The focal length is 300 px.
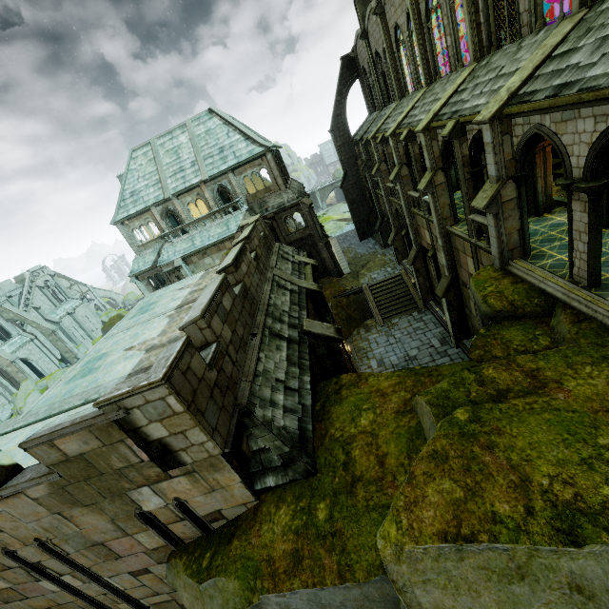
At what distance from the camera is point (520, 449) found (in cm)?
387

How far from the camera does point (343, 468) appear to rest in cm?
606

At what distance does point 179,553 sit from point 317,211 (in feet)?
229

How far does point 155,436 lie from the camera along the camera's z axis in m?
5.54

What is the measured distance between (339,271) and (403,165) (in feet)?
45.5

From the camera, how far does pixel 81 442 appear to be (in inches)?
220

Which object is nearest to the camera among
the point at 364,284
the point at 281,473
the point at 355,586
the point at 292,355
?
the point at 355,586

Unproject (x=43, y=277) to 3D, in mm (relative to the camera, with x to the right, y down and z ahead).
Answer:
(-42891, -4453, 50000)

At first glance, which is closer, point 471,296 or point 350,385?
point 350,385

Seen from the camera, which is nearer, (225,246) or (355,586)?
(355,586)

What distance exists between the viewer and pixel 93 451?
18.7ft

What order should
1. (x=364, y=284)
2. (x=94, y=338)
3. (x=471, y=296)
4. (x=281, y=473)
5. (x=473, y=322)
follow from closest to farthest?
1. (x=281, y=473)
2. (x=471, y=296)
3. (x=473, y=322)
4. (x=364, y=284)
5. (x=94, y=338)

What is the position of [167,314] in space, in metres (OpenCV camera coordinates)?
(-6.49, 0.47, 14.47)

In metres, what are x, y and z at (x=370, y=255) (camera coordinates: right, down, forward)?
(7.89, -5.84, 36.31)

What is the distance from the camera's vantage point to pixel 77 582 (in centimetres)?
795

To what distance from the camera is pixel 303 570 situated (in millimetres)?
5145

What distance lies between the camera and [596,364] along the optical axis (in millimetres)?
4590

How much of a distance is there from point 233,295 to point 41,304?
55.6 m

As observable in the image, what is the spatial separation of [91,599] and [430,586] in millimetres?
10233

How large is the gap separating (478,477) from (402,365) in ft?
62.3

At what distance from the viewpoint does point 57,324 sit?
48.3m

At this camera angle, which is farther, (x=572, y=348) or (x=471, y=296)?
(x=471, y=296)

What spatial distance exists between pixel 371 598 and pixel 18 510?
24.0 ft
